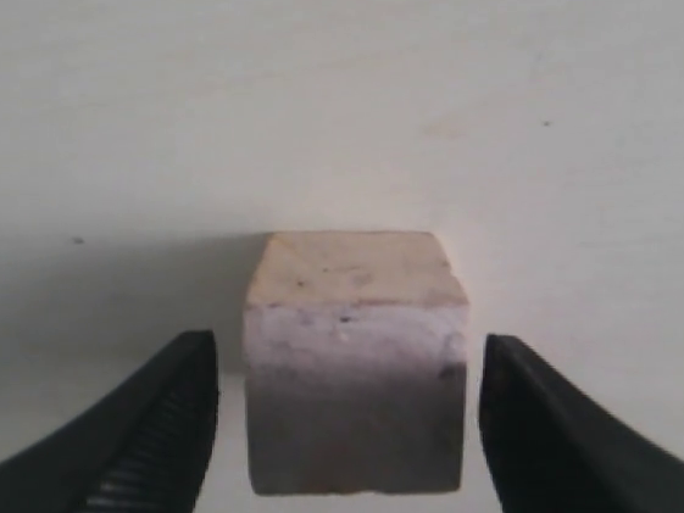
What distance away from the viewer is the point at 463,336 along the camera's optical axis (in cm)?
10.5

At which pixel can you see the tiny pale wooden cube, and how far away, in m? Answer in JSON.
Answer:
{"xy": [359, 361], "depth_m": 0.106}

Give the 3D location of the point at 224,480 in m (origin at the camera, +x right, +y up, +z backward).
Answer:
(-0.031, -0.059, -0.166)

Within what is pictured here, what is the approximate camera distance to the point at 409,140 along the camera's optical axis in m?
0.13

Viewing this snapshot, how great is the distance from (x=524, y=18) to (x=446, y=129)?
28 millimetres

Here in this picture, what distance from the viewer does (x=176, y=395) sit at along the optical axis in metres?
0.10

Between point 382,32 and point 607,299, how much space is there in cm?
8.3

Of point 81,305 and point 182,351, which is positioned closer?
point 182,351

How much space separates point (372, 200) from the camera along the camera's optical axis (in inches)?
5.46

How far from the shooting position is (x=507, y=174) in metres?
0.14

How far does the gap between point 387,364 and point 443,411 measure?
0.01 m

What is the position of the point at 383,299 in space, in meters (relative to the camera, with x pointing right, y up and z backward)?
(0.007, -0.007, -0.105)

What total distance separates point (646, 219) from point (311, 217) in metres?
0.08

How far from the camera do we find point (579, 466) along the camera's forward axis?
0.08m

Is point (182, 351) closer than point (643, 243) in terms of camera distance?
Yes

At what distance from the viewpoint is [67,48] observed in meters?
0.13

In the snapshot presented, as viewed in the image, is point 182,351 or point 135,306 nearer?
point 182,351

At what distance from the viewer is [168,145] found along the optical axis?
0.14 metres
